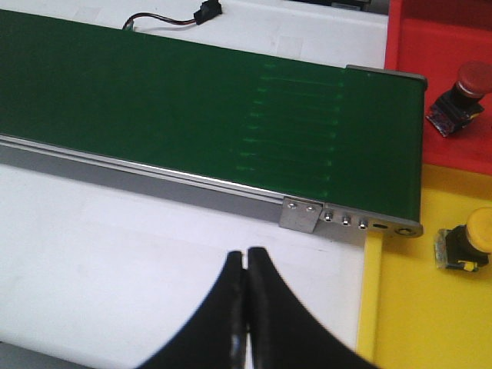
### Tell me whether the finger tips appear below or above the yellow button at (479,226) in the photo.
In the photo, the finger tips are below the yellow button at (479,226).

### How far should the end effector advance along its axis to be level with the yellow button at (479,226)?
Still 15.7 centimetres.

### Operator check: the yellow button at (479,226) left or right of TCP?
Hmm, right.

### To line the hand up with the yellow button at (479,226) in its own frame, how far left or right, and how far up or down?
Go 17.8 centimetres to the right and 6.6 centimetres down.

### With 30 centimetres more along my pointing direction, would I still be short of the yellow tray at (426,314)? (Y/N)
N

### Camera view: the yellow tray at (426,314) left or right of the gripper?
I'm going with right.

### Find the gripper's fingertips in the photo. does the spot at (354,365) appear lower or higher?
In the photo, the spot at (354,365) appears lower than the gripper's fingertips.

